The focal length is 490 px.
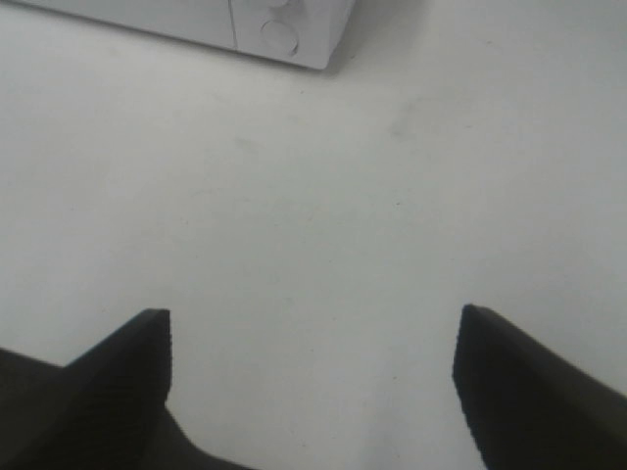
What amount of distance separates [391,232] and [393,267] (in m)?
0.032

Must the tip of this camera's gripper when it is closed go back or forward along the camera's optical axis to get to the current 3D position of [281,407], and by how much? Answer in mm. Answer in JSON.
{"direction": "forward", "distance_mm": 226}

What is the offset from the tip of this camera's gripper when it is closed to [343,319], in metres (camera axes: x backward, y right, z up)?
(-0.257, 0.023, -0.049)

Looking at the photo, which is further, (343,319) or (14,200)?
(14,200)

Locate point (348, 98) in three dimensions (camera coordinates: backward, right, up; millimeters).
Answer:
(-484, 35, 117)

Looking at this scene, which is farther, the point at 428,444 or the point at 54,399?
the point at 428,444

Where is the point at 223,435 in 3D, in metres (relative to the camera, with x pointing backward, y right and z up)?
(-0.338, -0.061, -0.151)

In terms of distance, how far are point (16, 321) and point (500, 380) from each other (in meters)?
0.387

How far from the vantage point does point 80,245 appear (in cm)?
40.7

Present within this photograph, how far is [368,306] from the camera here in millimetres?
382

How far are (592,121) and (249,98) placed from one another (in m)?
0.331

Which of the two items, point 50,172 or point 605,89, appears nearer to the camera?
point 50,172

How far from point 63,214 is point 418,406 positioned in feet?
1.072

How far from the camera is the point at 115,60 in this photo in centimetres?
50.7

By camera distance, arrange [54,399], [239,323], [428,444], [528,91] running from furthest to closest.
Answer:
[528,91] → [239,323] → [428,444] → [54,399]

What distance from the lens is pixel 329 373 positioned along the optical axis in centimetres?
35.8

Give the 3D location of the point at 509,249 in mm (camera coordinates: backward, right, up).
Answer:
(-407, 163, -28)

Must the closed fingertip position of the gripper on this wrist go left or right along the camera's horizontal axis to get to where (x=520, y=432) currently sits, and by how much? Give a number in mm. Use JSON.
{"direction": "right", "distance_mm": 38}

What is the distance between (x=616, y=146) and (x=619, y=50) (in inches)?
5.13

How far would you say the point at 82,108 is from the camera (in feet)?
1.563

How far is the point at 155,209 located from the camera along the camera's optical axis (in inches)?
16.70

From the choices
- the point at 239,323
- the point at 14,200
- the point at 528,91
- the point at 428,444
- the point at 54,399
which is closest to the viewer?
the point at 54,399

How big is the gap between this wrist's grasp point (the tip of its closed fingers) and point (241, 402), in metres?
0.255

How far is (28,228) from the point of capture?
16.33 inches

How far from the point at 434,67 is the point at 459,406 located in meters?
0.329

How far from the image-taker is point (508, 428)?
3.74 inches

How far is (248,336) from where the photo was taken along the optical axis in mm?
371
